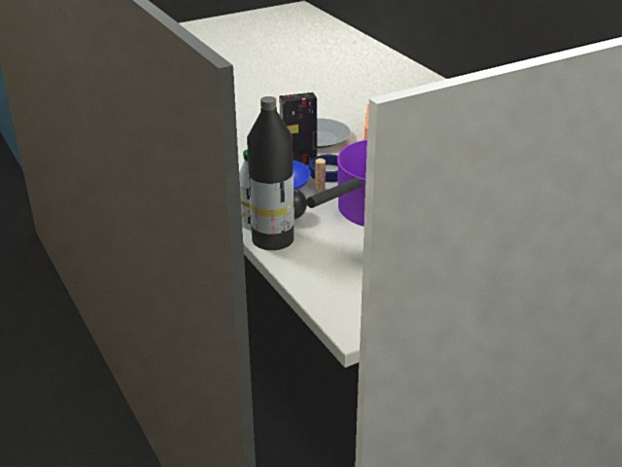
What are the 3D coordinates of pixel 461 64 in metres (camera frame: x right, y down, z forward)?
(0.425, -0.477, 2.377)

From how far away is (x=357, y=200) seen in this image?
175.3cm

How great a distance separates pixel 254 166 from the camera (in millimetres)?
1612

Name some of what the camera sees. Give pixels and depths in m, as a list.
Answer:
- cylinder (320, 175): 1.874 m

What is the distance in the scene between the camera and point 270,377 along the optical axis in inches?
93.04

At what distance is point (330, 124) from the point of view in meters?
2.164

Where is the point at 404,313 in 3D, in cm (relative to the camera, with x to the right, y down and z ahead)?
(14.9, 12.8, 133.6)

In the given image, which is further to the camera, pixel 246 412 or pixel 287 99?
pixel 287 99

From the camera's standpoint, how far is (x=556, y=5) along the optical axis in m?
1.999

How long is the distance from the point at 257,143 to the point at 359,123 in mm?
675

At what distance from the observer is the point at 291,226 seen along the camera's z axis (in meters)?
1.698

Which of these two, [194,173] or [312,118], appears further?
[312,118]

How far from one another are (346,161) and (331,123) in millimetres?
337

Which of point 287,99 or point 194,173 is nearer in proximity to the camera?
point 194,173

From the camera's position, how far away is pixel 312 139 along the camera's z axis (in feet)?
6.488

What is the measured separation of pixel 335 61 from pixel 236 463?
1.457m

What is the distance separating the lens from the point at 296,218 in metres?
1.787

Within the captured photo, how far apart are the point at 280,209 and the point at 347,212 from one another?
195 mm
